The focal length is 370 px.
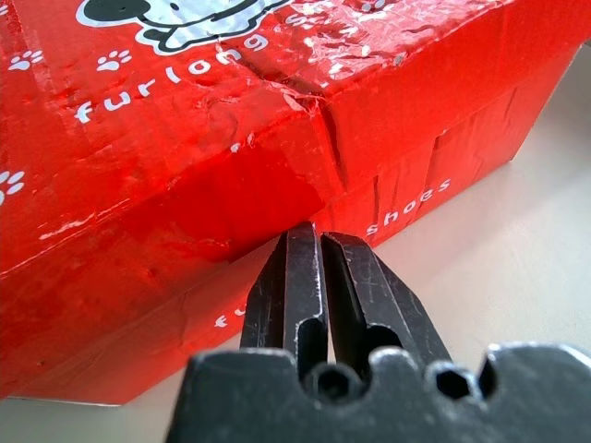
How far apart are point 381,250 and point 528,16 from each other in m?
0.095

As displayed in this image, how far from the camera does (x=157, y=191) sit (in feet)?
0.235

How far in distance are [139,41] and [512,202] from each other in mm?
158

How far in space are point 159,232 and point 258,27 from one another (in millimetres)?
61

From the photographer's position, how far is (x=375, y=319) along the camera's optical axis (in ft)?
0.212

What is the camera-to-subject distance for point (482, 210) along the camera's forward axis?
0.160 metres

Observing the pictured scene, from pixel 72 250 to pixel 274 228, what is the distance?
4.4cm

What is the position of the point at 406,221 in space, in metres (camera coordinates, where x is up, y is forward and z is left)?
(0.000, 0.152, -0.048)

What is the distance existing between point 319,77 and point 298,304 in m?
0.050

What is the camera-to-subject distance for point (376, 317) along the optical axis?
65mm

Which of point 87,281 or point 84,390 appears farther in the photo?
point 84,390

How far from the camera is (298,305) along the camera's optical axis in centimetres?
6.6

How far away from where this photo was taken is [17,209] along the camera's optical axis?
73 millimetres

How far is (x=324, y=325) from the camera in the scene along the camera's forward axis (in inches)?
2.60

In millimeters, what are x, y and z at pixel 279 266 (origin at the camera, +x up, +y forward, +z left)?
(-10, 81, 3)

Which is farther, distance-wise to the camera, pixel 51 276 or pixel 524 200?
pixel 524 200

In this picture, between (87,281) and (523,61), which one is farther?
(523,61)

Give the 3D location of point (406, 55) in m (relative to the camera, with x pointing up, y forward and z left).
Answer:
(0.036, 0.080, -0.026)

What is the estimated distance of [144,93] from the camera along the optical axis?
87 mm

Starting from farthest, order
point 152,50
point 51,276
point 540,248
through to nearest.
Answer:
1. point 540,248
2. point 152,50
3. point 51,276

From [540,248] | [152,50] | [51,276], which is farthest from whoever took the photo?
[540,248]

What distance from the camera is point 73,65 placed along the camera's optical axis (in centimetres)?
9.6

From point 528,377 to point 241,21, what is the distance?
0.103m
